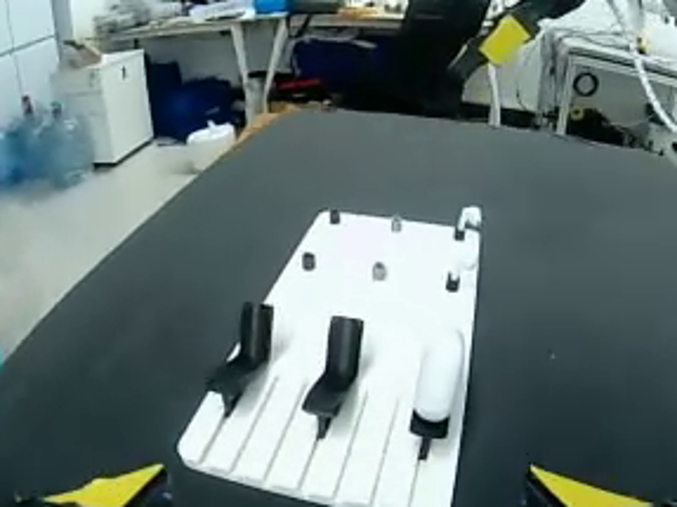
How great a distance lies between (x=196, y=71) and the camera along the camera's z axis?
3.256m

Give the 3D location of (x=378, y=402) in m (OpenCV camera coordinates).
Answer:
(0.025, 0.091, 0.297)

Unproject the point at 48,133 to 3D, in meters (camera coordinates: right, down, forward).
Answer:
(-1.625, -0.702, 2.405)

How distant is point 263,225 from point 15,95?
10.240ft

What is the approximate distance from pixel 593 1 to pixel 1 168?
369.5 cm

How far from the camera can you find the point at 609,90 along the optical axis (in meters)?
2.680

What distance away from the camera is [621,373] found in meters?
0.317

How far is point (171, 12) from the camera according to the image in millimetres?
2905

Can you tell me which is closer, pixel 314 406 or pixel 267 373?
pixel 314 406

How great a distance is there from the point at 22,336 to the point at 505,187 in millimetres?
1650

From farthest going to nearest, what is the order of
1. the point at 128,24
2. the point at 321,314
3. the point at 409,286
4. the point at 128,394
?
the point at 128,24 → the point at 409,286 → the point at 321,314 → the point at 128,394

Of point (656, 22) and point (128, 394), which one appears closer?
point (128, 394)

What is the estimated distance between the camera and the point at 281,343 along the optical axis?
34.2 centimetres

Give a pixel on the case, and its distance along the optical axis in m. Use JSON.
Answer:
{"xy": [437, 383], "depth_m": 0.249}

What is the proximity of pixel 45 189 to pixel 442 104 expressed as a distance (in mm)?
2210

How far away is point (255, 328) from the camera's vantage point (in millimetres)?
313

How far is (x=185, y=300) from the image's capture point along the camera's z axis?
15.75 inches

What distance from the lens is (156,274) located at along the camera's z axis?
434 millimetres

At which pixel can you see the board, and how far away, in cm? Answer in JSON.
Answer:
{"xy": [300, 449], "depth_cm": 26.7}
